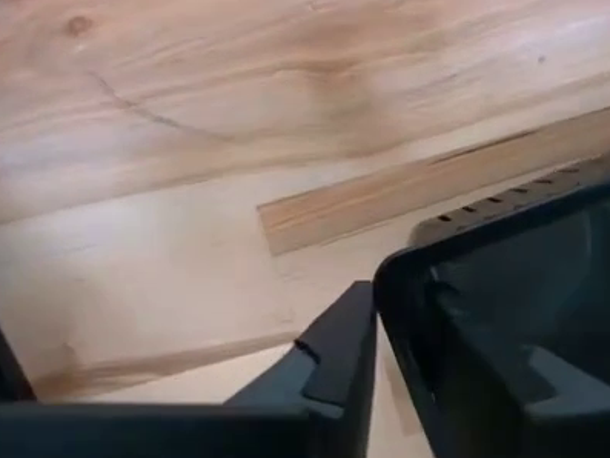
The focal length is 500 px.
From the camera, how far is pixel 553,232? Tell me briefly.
Its depth is about 5.3 inches.
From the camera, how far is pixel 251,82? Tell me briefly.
Its depth is about 5.5 inches.
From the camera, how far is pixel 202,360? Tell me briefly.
Its depth is about 6.6 inches.
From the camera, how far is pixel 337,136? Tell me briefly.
Its depth is about 5.6 inches.
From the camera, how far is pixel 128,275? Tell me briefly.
Its depth is about 6.3 inches.
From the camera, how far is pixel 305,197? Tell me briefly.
Its depth is about 5.8 inches.
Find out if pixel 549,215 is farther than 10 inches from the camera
no
